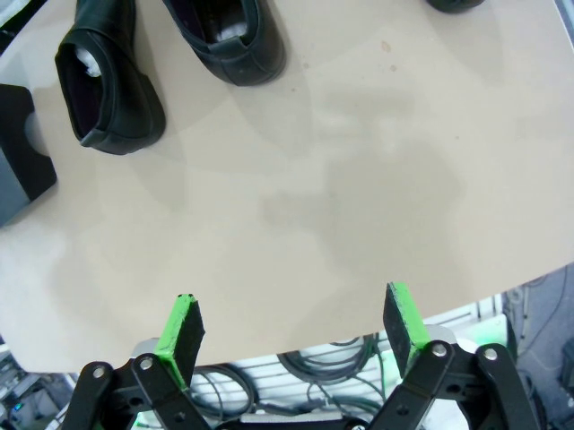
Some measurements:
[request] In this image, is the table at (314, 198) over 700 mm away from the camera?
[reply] No.
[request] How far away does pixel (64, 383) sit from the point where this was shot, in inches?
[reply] Approx. 81.4 in.
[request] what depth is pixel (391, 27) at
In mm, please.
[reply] Approx. 257 mm.
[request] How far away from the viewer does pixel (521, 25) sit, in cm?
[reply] Approx. 22.3 cm.
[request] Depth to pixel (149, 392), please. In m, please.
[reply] Approx. 0.078 m.
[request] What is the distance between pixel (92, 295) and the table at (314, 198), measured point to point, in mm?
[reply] Approx. 360 mm.
